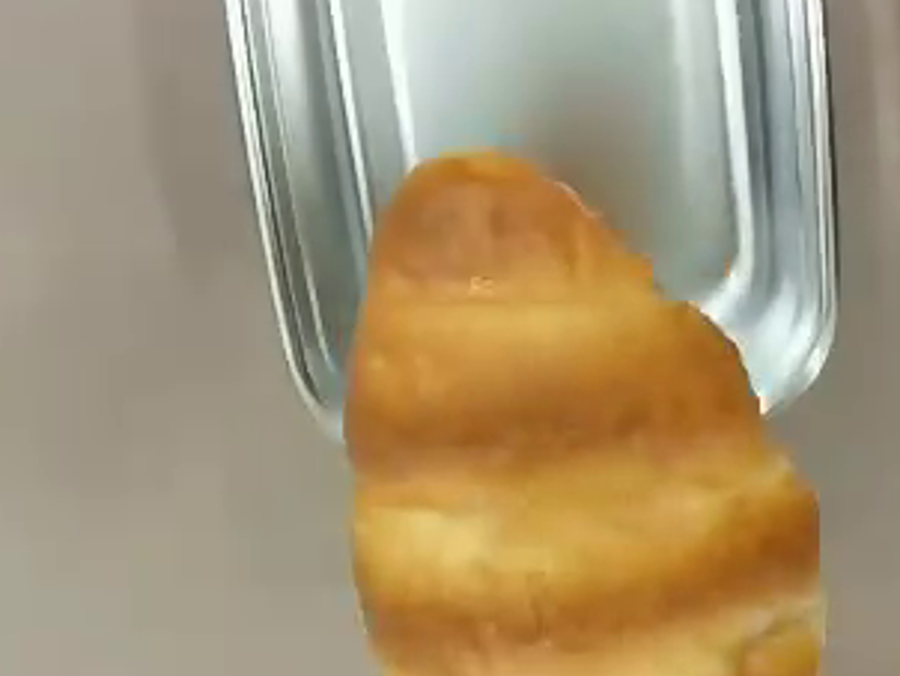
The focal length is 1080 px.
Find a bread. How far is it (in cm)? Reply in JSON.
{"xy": [588, 528], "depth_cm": 10.4}
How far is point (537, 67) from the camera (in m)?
0.273
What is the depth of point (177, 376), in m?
0.301
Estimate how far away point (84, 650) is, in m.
0.330
